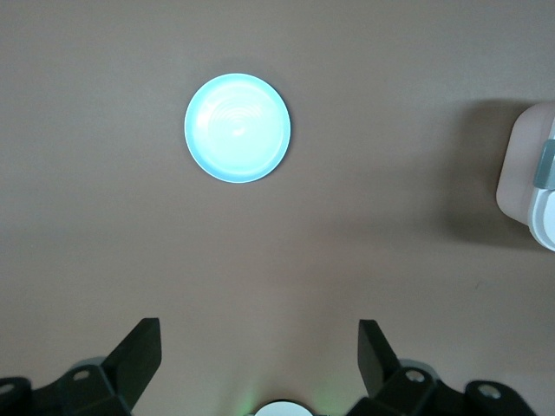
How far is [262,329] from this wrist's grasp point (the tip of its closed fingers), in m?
0.55

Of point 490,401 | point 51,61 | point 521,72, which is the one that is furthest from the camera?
point 51,61

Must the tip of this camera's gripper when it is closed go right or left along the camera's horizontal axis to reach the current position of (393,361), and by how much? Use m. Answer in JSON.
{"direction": "right", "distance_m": 0.050}

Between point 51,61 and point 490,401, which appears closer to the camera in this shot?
point 490,401

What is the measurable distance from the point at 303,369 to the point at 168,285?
330 millimetres

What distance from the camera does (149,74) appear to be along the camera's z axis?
58.2 centimetres

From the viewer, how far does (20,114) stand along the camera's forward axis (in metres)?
0.61

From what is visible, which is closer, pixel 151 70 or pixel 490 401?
pixel 490 401

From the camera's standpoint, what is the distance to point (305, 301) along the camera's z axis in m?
0.66

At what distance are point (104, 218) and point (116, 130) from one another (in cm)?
17.2

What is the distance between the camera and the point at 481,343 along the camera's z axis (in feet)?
2.19

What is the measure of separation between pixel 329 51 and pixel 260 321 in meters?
0.52

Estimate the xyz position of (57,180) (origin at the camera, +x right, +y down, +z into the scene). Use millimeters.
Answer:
(-424, -59, 635)

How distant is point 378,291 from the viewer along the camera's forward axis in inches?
25.65

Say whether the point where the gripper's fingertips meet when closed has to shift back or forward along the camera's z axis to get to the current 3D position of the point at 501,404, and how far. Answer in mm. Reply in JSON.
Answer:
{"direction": "back", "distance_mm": 73}

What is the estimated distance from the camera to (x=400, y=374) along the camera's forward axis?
0.352 feet

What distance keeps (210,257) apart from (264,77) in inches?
13.67

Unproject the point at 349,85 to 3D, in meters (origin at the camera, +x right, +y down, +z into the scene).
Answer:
(0.118, -0.215, 0.569)

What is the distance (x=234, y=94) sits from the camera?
0.57 meters

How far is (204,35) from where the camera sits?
1.847 feet

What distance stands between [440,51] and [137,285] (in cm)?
70.3

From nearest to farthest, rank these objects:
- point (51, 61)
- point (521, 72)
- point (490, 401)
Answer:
point (490, 401), point (521, 72), point (51, 61)

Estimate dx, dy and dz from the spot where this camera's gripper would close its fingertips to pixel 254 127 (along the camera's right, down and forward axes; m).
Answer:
(-0.034, -0.209, 0.421)

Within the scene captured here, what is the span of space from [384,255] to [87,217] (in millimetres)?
577

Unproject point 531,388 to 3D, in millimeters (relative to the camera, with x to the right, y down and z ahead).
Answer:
(513, 362, 683)

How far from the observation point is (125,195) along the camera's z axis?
634 mm

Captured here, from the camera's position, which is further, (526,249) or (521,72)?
(526,249)
